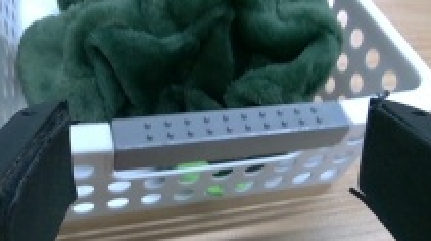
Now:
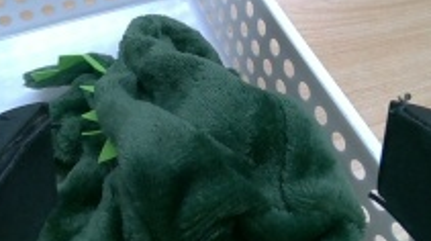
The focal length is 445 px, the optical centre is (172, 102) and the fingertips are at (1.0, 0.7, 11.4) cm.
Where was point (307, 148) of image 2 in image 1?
out of view
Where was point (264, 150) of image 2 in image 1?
out of view
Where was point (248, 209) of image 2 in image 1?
out of view
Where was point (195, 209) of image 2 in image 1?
out of view
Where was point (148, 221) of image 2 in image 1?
out of view
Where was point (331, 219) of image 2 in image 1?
[316, 27]
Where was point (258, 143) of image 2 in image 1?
out of view
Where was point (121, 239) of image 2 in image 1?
[140, 10]
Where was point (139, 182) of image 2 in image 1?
out of view
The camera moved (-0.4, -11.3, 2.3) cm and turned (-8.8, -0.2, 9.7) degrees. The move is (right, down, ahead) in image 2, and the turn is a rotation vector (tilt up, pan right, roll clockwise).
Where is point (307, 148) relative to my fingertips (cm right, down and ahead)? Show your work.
In image 1: out of view, so can't triangulate
Depth ≈ 16.8 cm
Right of the camera = (x − centre x) × depth ÷ focal length = (307 − 172) × 16.8 ÷ 445 = 5.1 cm
Down from the camera = (y − centre y) × depth ÷ focal length = (148 − 102) × 16.8 ÷ 445 = 1.7 cm
Offset = (right, down, depth) − fingertips = (5.1, 1.7, 16.8) − (1.0, 0.7, 11.4) = (4.1, 1.0, 5.4) cm
Between the fingers? no
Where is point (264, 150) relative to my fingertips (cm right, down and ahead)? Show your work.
In image 1: out of view, so can't triangulate
Depth ≈ 17.1 cm
Right of the camera = (x − centre x) × depth ÷ focal length = (264 − 172) × 17.1 ÷ 445 = 3.5 cm
Down from the camera = (y − centre y) × depth ÷ focal length = (150 − 102) × 17.1 ÷ 445 = 1.8 cm
Offset = (right, down, depth) − fingertips = (3.5, 1.8, 17.1) − (1.0, 0.7, 11.4) = (2.5, 1.1, 5.7) cm
Between the fingers? no
